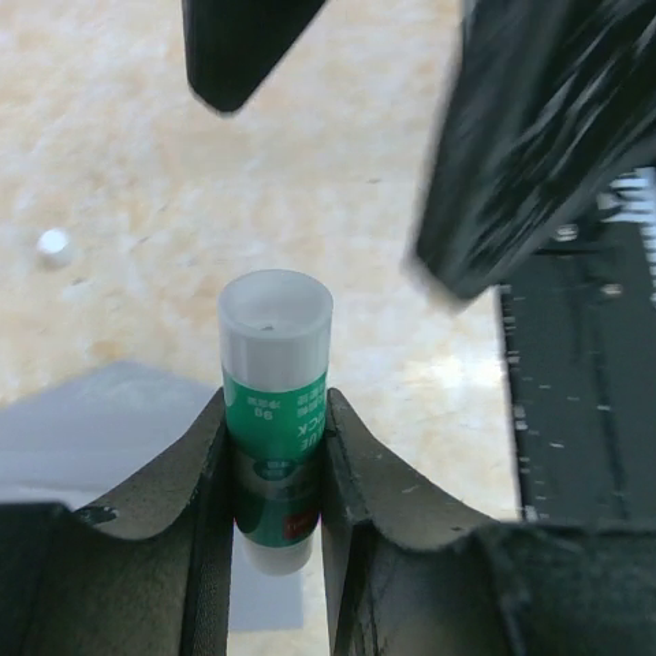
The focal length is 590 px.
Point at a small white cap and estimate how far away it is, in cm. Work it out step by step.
Position in the image: (276, 561)
Edges: (246, 556), (309, 556)
Size in the image = 309 - 246 = 63 px
Actual size ≈ 1.4 cm
Depth = focal length × actual size / size in the image = 590 × 1.4 / 63 = 13.1 cm
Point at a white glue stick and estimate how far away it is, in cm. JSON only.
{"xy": [276, 304], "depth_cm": 10.1}
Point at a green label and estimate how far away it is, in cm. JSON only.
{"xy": [276, 420], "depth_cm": 10.7}
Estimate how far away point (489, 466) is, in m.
0.385
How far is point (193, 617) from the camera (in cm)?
7.2
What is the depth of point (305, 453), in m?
0.114
